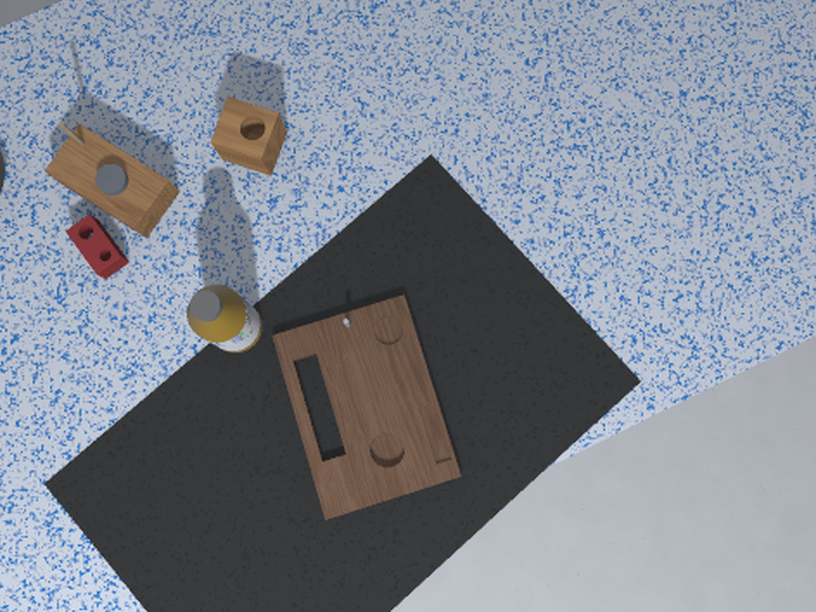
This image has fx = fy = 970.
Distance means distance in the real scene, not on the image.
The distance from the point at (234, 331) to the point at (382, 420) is 7.8 inches.
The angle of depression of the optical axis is 80 degrees.
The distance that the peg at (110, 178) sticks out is 0.5 inches.
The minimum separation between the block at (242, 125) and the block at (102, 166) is 2.5 inches.
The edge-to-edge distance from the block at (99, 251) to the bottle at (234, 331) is 4.6 inches.
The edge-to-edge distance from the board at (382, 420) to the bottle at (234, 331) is 0.6 inches.
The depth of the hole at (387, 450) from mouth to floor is 0.4 inches.
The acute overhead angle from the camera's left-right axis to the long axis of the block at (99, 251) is 53 degrees.
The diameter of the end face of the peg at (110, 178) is 1.3 inches.
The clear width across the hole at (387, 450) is 1.5 inches.
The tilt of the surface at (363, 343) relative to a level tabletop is 0 degrees.
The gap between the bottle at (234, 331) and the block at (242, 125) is 6.0 inches.
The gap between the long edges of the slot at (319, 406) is 1.1 inches.
